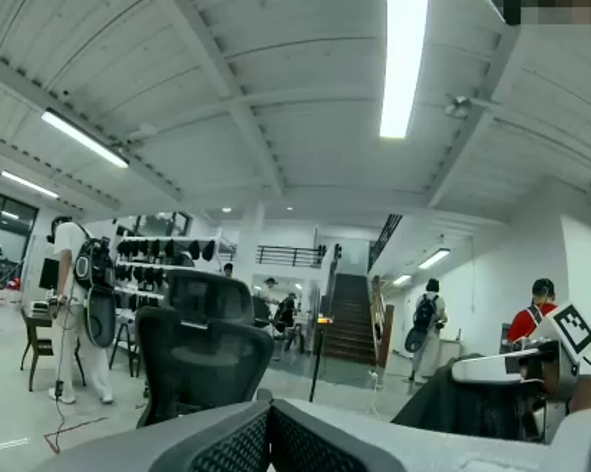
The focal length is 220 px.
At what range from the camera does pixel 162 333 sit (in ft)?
2.02

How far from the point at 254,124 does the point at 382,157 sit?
1.43 metres

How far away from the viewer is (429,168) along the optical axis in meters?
2.45

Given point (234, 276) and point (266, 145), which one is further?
point (234, 276)

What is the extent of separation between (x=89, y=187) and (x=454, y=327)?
761.3 centimetres

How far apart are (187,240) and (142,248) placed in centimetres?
87.4

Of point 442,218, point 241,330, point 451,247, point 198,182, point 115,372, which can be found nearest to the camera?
point 241,330

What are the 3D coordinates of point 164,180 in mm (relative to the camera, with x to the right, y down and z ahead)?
(-2129, -1022, 3298)

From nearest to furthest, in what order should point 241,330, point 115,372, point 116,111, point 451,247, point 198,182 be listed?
1. point 241,330
2. point 115,372
3. point 116,111
4. point 198,182
5. point 451,247

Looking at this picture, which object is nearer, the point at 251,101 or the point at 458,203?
the point at 251,101

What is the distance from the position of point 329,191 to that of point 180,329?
9.330 ft

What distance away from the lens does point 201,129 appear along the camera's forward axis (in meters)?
2.34

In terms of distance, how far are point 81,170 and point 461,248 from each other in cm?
714.5

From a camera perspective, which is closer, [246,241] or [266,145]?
[266,145]

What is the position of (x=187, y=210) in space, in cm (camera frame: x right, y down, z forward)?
(-193.6, -53.3, 372.2)

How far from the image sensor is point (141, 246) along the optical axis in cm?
284.2

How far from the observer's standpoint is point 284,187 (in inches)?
130.12

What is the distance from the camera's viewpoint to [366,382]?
8.857ft

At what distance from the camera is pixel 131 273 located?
2740 millimetres

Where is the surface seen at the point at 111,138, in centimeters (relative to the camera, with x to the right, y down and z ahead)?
(-234.5, -144.7, 229.9)

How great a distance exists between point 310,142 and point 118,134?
2381 mm

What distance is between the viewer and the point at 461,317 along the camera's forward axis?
3332 mm

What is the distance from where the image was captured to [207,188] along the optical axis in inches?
139.75
